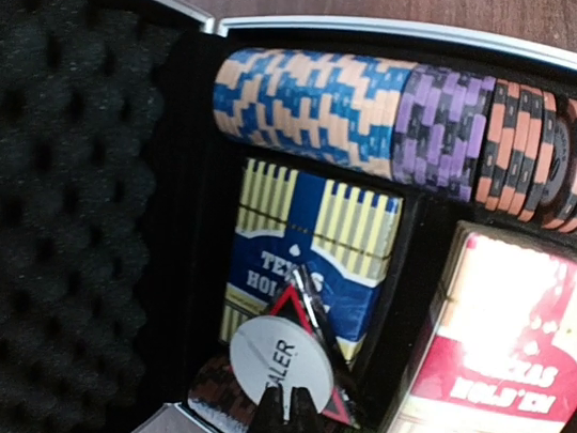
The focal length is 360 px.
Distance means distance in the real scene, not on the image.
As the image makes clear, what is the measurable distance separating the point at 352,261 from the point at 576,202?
3.02 inches

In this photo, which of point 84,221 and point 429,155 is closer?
point 429,155

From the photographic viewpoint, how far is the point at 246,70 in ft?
0.391

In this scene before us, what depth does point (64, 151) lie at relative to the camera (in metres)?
0.105

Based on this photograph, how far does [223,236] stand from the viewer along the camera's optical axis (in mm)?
152

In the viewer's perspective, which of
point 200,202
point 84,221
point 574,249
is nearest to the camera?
point 574,249

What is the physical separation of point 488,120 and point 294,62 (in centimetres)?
6.4

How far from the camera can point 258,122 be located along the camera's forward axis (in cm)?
12.1

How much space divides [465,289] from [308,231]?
61 mm

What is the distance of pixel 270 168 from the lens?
0.140 metres

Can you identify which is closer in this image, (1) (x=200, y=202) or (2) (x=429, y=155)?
(2) (x=429, y=155)

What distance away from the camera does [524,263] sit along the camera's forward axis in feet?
0.287

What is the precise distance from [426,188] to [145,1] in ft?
0.367

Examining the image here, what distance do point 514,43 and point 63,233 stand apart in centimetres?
16.1

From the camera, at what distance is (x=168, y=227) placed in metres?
0.152

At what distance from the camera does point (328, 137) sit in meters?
0.108

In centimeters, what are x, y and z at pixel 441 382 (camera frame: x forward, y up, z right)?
(9.9, -5.2, 4.9)

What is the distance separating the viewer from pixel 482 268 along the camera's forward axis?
90 millimetres

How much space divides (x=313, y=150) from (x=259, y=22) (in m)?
0.058

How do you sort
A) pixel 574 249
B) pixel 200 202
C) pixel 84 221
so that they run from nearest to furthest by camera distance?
pixel 574 249
pixel 84 221
pixel 200 202

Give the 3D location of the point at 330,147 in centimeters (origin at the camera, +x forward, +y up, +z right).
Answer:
(11.1, 2.2, 1.3)

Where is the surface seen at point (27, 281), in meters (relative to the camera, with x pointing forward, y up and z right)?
(0.101, -0.023, -0.091)

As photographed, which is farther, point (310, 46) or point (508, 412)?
point (310, 46)
